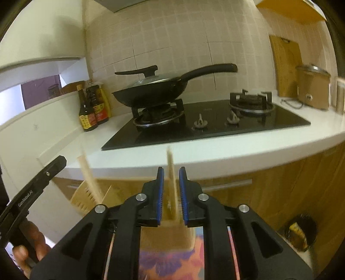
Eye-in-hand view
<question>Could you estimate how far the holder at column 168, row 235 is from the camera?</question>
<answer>The estimated depth of the holder at column 168, row 235 from the camera is 14 cm.</answer>
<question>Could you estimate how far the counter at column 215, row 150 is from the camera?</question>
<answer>The estimated depth of the counter at column 215, row 150 from the camera is 28 cm.</answer>
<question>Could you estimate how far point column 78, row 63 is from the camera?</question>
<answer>The estimated depth of point column 78, row 63 from the camera is 67 cm.</answer>
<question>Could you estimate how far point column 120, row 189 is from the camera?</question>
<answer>The estimated depth of point column 120, row 189 from the camera is 20 cm.</answer>
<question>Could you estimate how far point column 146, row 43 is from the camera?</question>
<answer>The estimated depth of point column 146, row 43 from the camera is 64 cm.</answer>
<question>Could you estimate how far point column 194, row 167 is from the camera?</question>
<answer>The estimated depth of point column 194, row 167 from the camera is 27 cm.</answer>
